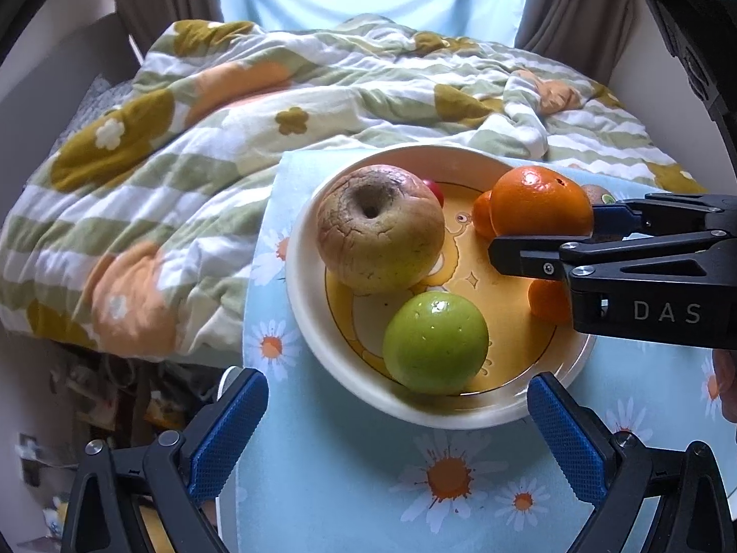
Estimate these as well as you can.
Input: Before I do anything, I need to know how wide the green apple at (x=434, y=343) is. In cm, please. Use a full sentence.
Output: The physical width of the green apple at (x=434, y=343) comes out to 4.8 centimeters.
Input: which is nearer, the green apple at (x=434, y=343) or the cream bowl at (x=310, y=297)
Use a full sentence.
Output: Of the green apple at (x=434, y=343) and the cream bowl at (x=310, y=297), nearest the camera position is the green apple.
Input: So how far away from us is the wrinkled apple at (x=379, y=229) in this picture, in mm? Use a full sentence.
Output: The wrinkled apple at (x=379, y=229) lies at roughly 147 millimeters from the camera.
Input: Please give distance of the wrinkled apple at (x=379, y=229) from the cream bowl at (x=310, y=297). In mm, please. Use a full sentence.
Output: In the real scene, the wrinkled apple at (x=379, y=229) and the cream bowl at (x=310, y=297) are separated by 57 millimeters, point to point.
